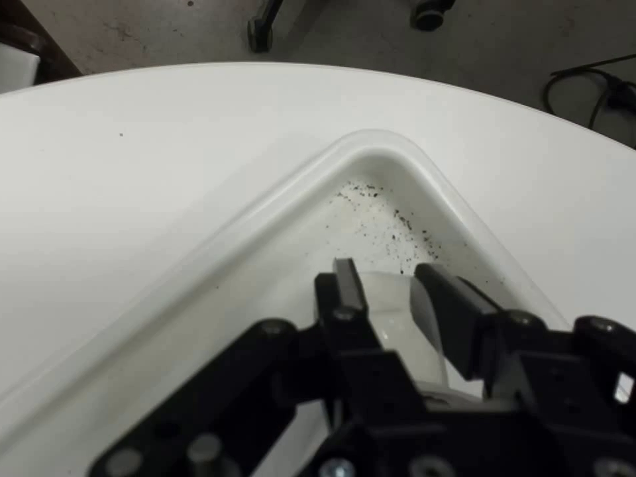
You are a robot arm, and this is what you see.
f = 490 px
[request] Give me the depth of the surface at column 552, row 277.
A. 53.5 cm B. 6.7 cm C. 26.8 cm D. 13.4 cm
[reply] C. 26.8 cm
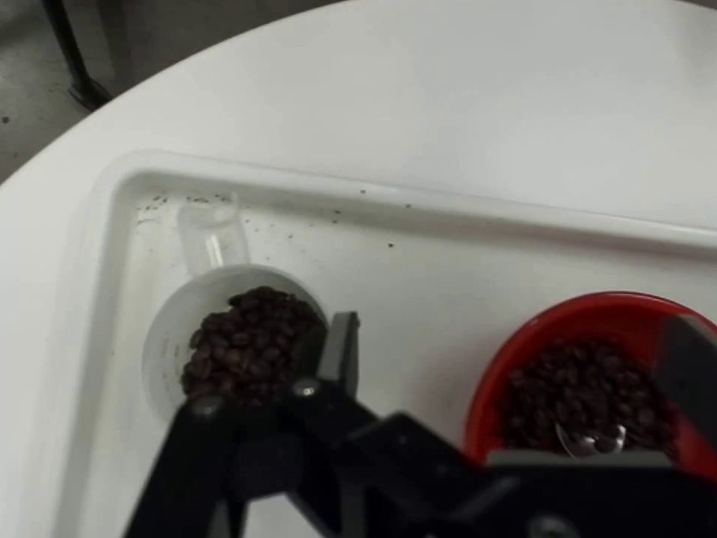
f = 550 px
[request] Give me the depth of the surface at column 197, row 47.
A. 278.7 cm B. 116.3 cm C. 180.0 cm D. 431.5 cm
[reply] B. 116.3 cm
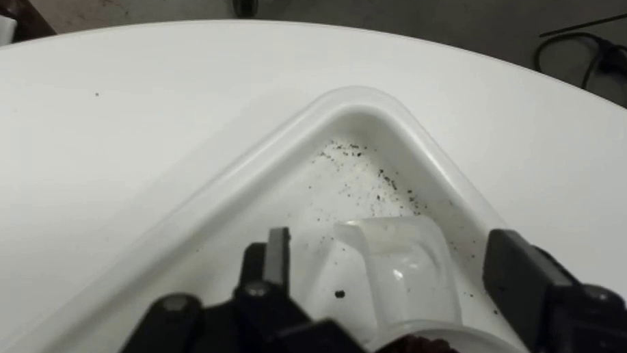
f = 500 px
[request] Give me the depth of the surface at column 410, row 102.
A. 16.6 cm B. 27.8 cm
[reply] B. 27.8 cm
